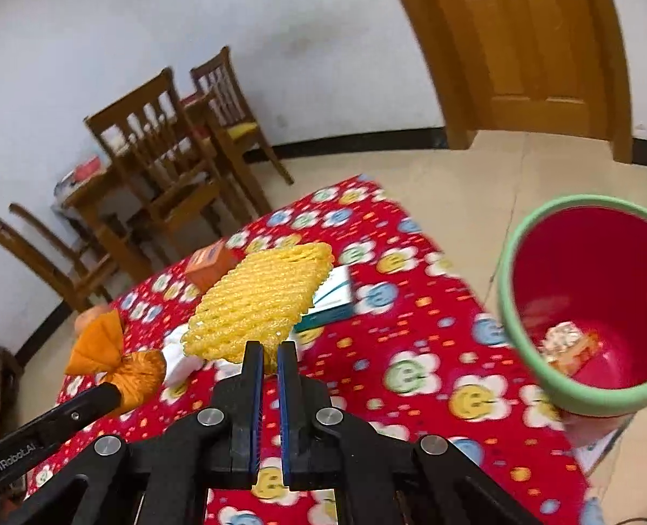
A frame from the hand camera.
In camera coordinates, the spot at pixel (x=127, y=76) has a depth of 78.3 inches.
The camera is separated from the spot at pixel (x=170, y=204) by 49.6 inches.
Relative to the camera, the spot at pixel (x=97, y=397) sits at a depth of 6.2 inches.
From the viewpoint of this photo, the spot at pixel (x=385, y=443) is 2.9 inches away.
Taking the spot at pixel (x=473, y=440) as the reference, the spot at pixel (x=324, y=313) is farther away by 4.4 inches.
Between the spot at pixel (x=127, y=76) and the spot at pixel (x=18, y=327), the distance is 84.2 inches.
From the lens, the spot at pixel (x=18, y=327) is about 64.9 inches away.
